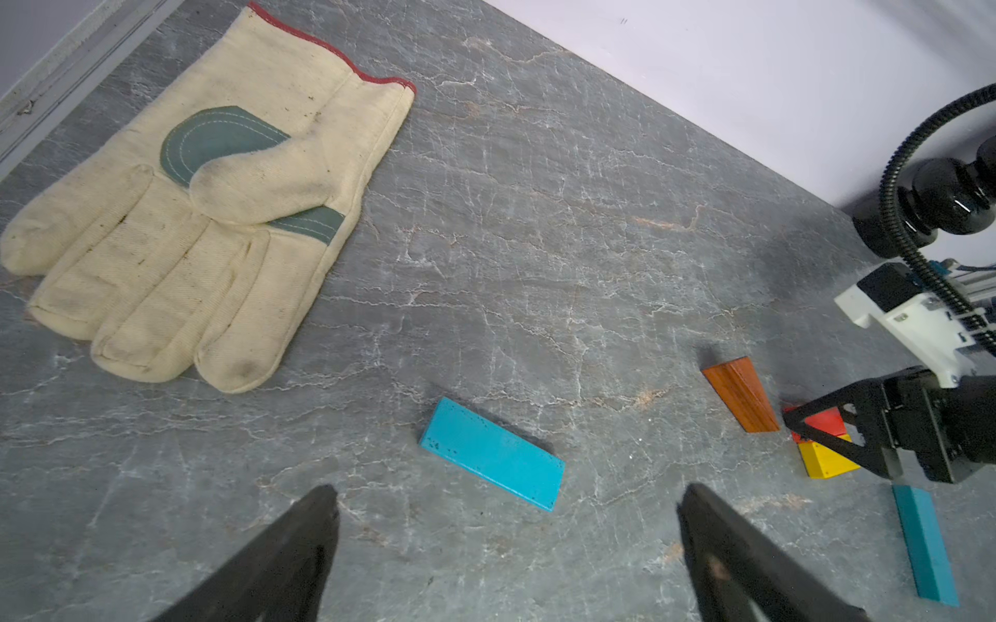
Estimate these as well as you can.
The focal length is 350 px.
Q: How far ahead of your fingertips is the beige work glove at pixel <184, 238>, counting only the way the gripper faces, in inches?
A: 5.0
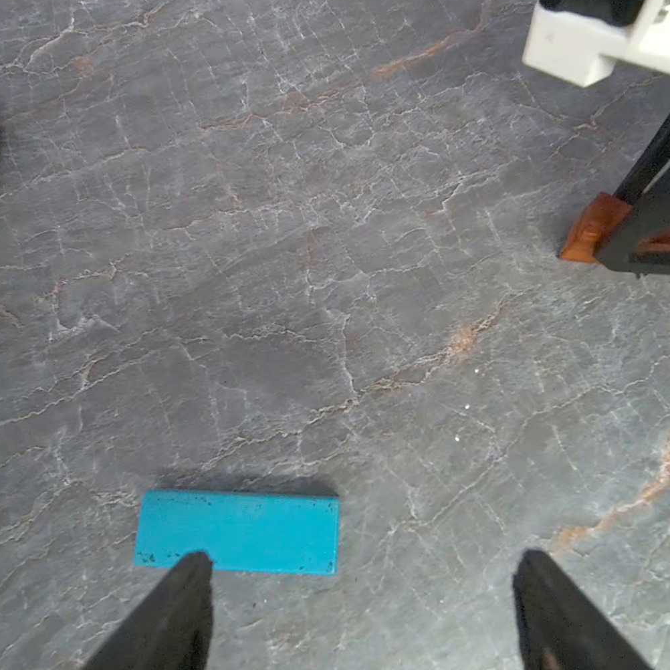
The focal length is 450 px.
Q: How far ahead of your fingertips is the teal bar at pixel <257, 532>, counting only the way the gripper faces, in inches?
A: 3.1
